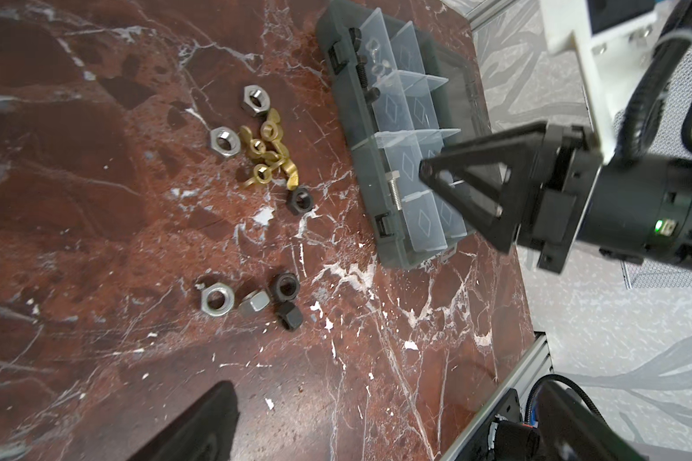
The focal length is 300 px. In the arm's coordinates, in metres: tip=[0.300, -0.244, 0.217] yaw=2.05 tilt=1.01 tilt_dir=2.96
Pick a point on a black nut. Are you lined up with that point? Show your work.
Black nut: pixel (284, 285)
Going straight down, the gripper lands at: (202, 352)
Gap right in the image ≈ 0.061 m
Gap up in the image ≈ 0.052 m
Image right, in the arm's axes = (cos(yaw), sin(yaw)) = (cos(2.05), sin(2.05)) = (-0.461, 0.887)
Image up, in the arm's axes = (-sin(yaw), cos(yaw)) = (-0.887, -0.461)
Move = gap right · image right + gap up · image up = 0.061 · (-0.461, 0.887) + 0.052 · (-0.887, -0.461) = (-0.074, 0.030) m
Goal = tip + move = (0.300, -0.244) + (-0.074, 0.030) = (0.226, -0.214) m
Length of the move = √((-0.074)² + 0.030²) = 0.080 m
Lined up (within 0.02 m)? 0.080 ≥ 0.02, so no
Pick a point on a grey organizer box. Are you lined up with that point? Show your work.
Grey organizer box: pixel (413, 228)
Going straight down, the gripper lands at: (202, 352)
Gap right in the image ≈ 0.229 m
Gap up in the image ≈ 0.133 m
Image right, in the arm's axes = (cos(yaw), sin(yaw)) = (cos(2.05), sin(2.05)) = (-0.461, 0.887)
Image up, in the arm's axes = (-sin(yaw), cos(yaw)) = (-0.887, -0.461)
Move = gap right · image right + gap up · image up = 0.229 · (-0.461, 0.887) + 0.133 · (-0.887, -0.461) = (-0.224, 0.142) m
Goal = tip + move = (0.300, -0.244) + (-0.224, 0.142) = (0.076, -0.102) m
Length of the move = √((-0.224)² + 0.142²) = 0.265 m
Lined up (within 0.02 m)? 0.265 ≥ 0.02, so no
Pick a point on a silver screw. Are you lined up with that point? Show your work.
Silver screw: pixel (396, 174)
Going straight down, the gripper lands at: (202, 352)
Gap right in the image ≈ 0.187 m
Gap up in the image ≈ 0.191 m
Image right, in the arm's axes = (cos(yaw), sin(yaw)) = (cos(2.05), sin(2.05)) = (-0.461, 0.887)
Image up, in the arm's axes = (-sin(yaw), cos(yaw)) = (-0.887, -0.461)
Move = gap right · image right + gap up · image up = 0.187 · (-0.461, 0.887) + 0.191 · (-0.887, -0.461) = (-0.256, 0.078) m
Goal = tip + move = (0.300, -0.244) + (-0.256, 0.078) = (0.044, -0.166) m
Length of the move = √((-0.256)² + 0.078²) = 0.268 m
Lined up (within 0.02 m)? 0.268 ≥ 0.02, so no
